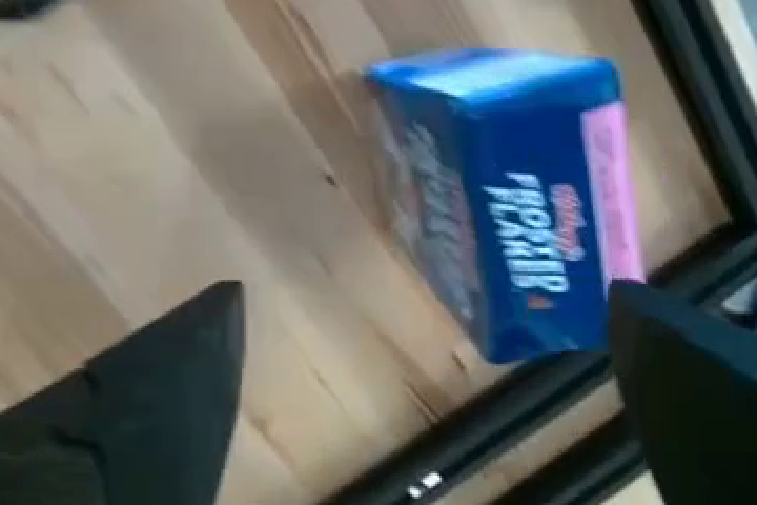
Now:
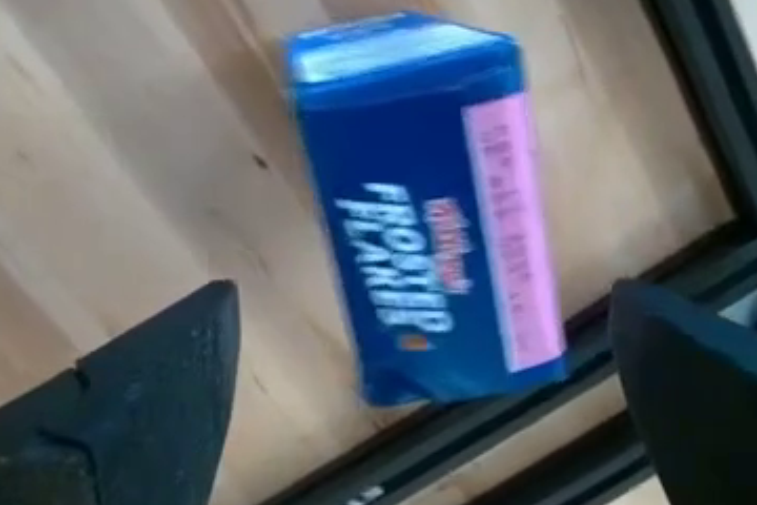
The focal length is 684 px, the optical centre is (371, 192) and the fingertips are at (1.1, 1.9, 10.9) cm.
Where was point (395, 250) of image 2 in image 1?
[528, 226]
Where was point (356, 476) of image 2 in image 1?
[413, 465]
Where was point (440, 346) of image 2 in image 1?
[557, 304]
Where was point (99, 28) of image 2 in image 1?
[194, 65]
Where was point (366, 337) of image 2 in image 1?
[502, 299]
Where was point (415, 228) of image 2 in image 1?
[543, 208]
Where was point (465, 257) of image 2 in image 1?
[580, 231]
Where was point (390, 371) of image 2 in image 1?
[515, 328]
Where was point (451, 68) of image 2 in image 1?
[571, 83]
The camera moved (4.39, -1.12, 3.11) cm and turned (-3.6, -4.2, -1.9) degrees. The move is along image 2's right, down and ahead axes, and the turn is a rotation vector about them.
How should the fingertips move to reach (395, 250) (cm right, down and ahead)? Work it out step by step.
In image 1: (528, 226)
Lens distortion: small
Corrected for the turn = (528, 226) rotated by (3.6, 4.2, 1.9) degrees = (581, 189)
Disparity in x = 581 - 395 = 186 px
Pixels from centre = 581 - 371 = 210 px
Depth = (focal length * move right - pixels from centre * move ahead) / disparity = (684 * 4.39 - 210 * 3.11) / 186 = (3002.76 - 653.1) / 186 = 2349.66 / 186 = 12.6 cm
Right of the camera = (x - centre x) * depth / focal length = (395 - 371) * 12.6 / 684 = 0.4 cm
Down from the camera = (y - centre y) * depth / focal length = (250 - 192) * 12.6 / 684 = 1.1 cm
Offset = (right, down, depth) - fingertips = (0.4, 1.1, 12.6) - (1.1, 1.9, 10.9) = (-0.7, -0.8, 1.7) cm
If I closed now, would that point be between the fingertips? no
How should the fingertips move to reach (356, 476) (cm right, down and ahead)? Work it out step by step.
In image 1: (413, 465)
Lens distortion: small
Corrected for the turn = (413, 465) rotated by (3.6, 4.2, 1.9) degrees = (454, 420)
Disparity in x = 454 - 356 = 98 px
Pixels from centre = 454 - 371 = 83 px
Depth = (focal length * move right - pixels from centre * move ahead) / disparity = (684 * 4.39 - 83 * 3.11) / 98 = (3002.76 - 258.13) / 98 = 2744.63 / 98 = 28.0 cm
Right of the camera = (x - centre x) * depth / focal length = (356 - 371) * 28.0 / 684 = -0.6 cm
Down from the camera = (y - centre y) * depth / focal length = (476 - 192) * 28.0 / 684 = 11.6 cm
Offset = (right, down, depth) - fingertips = (-0.6, 11.6, 28.0) - (1.1, 1.9, 10.9) = (-1.7, 9.7, 17.1) cm
If I closed now, would that point be between the fingertips? no
